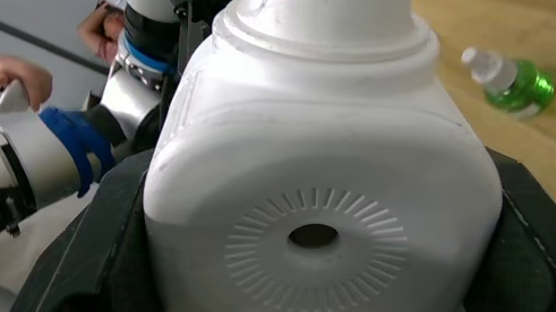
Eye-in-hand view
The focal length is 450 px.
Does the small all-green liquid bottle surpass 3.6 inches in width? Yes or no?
No
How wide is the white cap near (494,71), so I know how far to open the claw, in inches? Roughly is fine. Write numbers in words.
One inch
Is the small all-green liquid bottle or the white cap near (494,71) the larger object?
The small all-green liquid bottle
